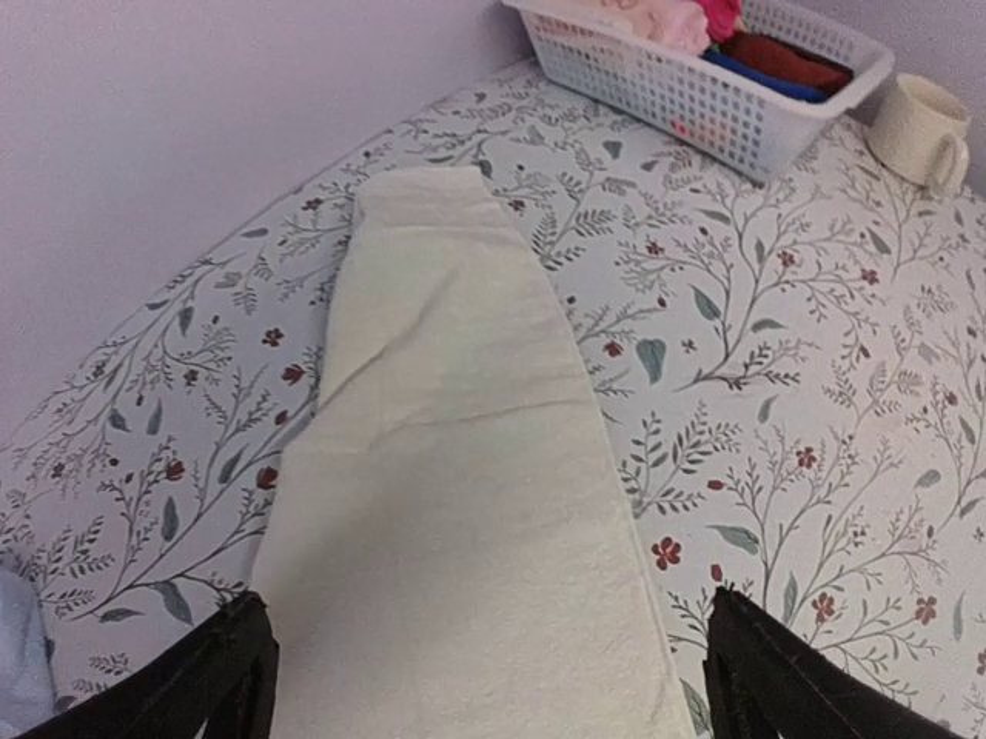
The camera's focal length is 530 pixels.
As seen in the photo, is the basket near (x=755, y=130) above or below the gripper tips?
above
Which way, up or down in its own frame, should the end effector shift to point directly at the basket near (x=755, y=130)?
up
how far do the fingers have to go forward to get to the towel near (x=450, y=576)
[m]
0.121
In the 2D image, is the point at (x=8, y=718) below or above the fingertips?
below
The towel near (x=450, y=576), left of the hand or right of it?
left
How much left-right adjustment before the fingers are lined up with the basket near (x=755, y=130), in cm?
right by 20.5
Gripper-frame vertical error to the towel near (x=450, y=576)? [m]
down by 0.122
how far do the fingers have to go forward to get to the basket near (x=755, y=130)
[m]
0.326
